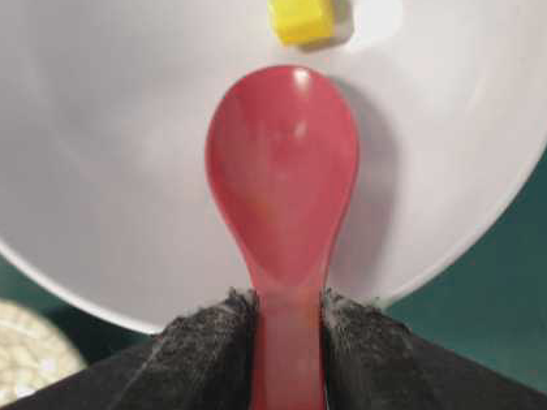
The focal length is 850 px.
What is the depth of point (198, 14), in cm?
23.7
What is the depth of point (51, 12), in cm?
21.6
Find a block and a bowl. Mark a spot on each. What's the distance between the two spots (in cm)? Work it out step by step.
Block: at (302, 12), depth ~ 22.2 cm
Bowl: at (63, 109), depth ~ 21.8 cm
Gap in the image plane ~ 6.7 cm
Depth gap = 22.2 - 21.8 = 0.4 cm
Distance = sqrt(gap in the image plane**2 + depth gap**2) = sqrt(6.7**2 + 0.4**2) = 6.7 cm
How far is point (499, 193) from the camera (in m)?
0.187
